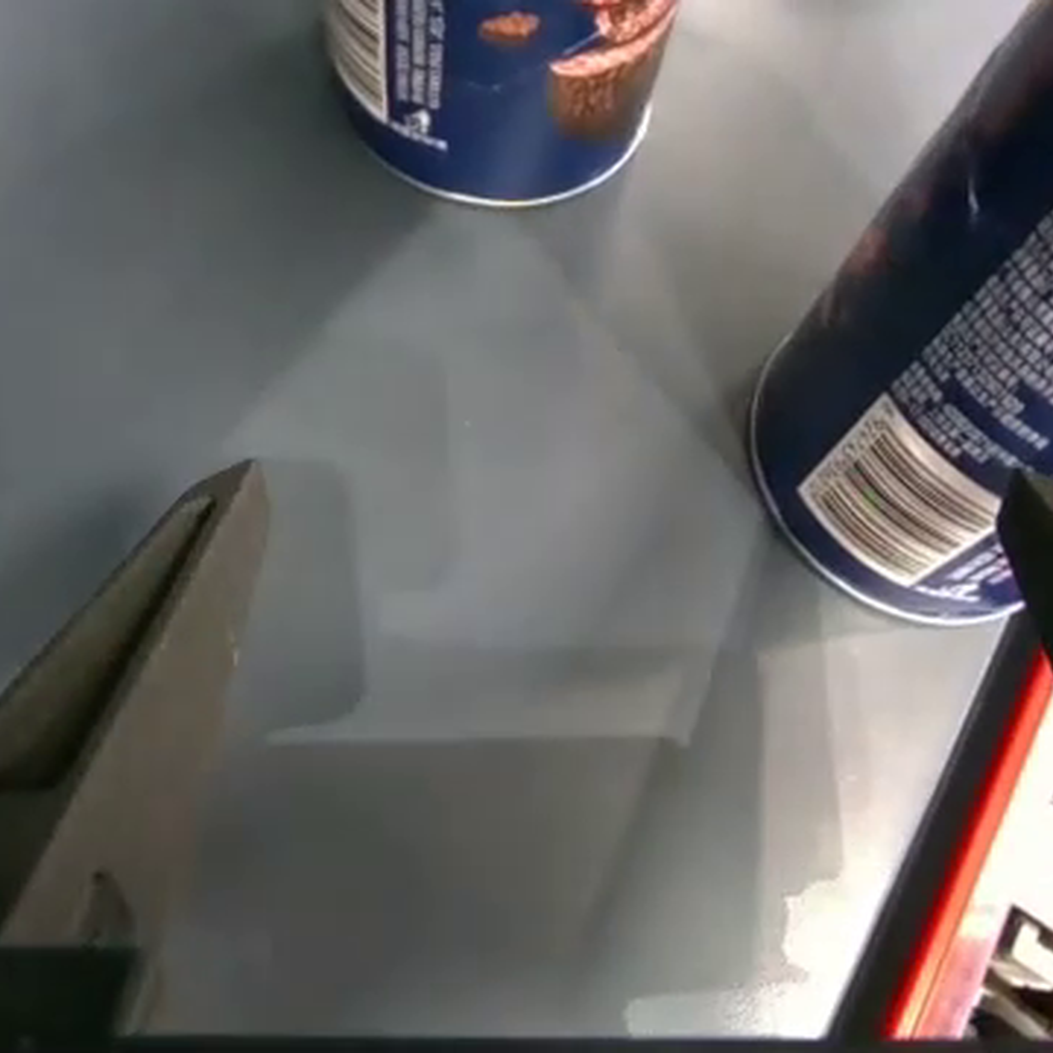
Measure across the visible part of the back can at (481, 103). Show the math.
Actual span ~ 5.7 cm
Edge pixels: (349, 103), (647, 103)
Apparent span = 647 - 349 = 298 px
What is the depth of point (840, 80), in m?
0.219
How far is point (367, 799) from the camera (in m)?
0.153
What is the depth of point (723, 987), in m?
0.149
